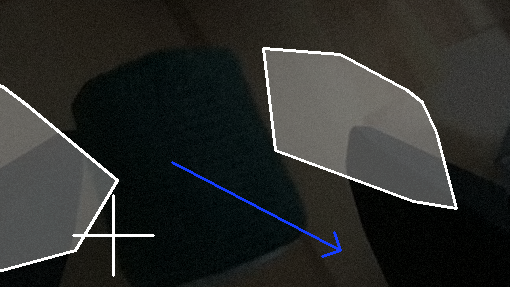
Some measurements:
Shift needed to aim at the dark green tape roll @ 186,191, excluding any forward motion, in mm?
9 mm to the left / 9 mm down

